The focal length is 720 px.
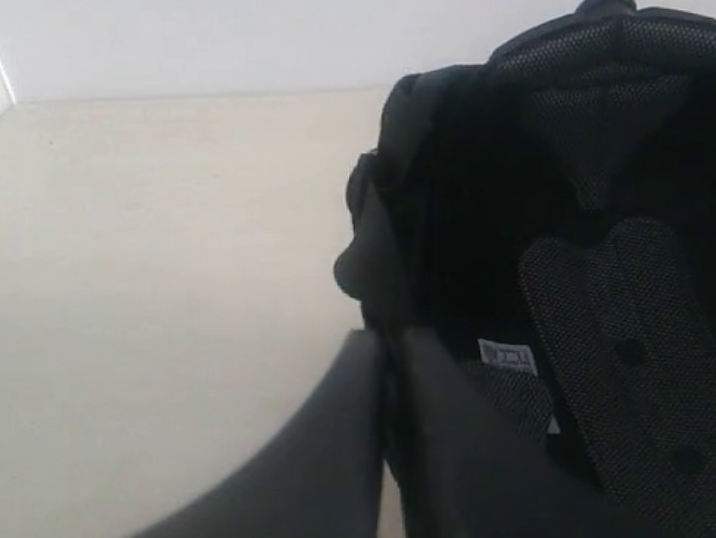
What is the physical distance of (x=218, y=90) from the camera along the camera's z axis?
2.183ft

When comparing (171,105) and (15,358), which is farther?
(171,105)

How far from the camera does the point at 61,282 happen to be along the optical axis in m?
0.460

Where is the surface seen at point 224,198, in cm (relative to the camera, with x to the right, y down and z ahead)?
(-9.6, -5.1, 52.6)

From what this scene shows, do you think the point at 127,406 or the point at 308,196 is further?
the point at 308,196

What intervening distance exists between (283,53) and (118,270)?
0.882 feet

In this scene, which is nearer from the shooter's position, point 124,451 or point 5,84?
point 124,451

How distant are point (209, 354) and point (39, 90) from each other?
1.341ft

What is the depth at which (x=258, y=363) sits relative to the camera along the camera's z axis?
0.392 metres

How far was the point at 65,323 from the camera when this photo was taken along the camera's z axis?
1.407 feet

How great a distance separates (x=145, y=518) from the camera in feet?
1.065

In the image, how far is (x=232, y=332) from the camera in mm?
412

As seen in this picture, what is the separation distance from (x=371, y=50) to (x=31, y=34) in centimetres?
29.8

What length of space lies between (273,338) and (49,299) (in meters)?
0.144

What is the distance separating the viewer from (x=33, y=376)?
0.397 meters

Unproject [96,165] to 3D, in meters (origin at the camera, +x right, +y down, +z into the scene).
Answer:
(-0.205, -0.081, 0.578)

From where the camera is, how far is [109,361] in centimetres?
40.1

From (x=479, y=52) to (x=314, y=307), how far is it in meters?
0.319

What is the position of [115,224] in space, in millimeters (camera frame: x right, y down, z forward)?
(-166, -31, 508)

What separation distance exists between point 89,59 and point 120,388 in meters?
0.386

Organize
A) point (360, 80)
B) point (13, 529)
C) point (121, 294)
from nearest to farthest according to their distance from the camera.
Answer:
point (13, 529) → point (121, 294) → point (360, 80)

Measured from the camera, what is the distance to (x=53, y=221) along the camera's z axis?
51.7cm

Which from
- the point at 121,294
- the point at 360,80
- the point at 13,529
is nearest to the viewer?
the point at 13,529
